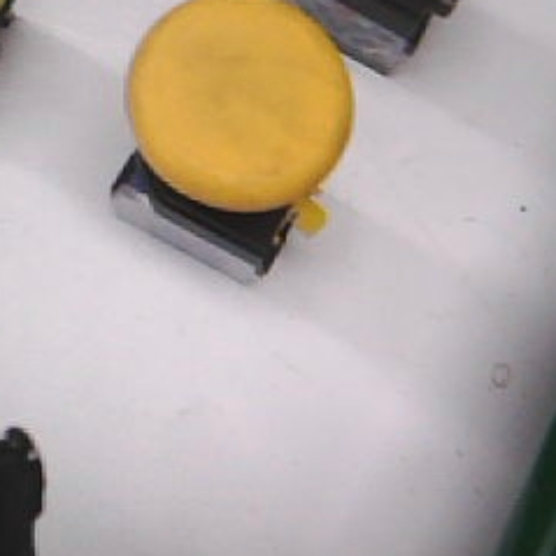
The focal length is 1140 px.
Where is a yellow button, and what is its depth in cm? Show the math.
Position in the image: (238, 82)
Edge pixels: (129, 102), (352, 102)
Size in pixels = 352 - 129 = 223 px
Actual size ≈ 3.7 cm
Depth = focal length × actual size / size in pixels = 1140 × 3.7 / 223 = 18.9 cm
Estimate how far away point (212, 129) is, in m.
0.188
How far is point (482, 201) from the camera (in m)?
0.277
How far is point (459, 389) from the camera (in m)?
0.265
